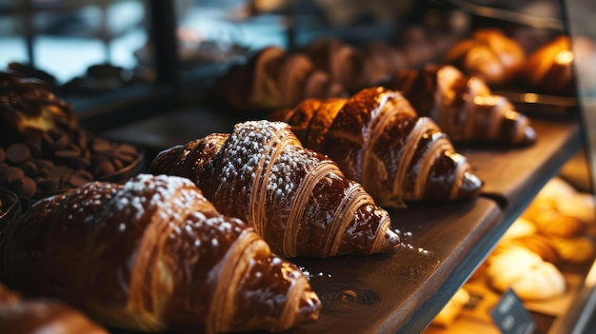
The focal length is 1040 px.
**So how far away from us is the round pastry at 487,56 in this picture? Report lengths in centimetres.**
That's 107.1 cm.

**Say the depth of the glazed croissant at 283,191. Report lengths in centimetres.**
The glazed croissant at 283,191 sits about 62.8 cm away.

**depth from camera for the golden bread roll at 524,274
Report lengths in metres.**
Around 0.890 m.

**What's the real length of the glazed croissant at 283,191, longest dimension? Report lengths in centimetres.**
Roughly 15.0 cm.

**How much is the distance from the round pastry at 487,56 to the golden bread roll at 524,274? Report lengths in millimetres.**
approx 274 mm

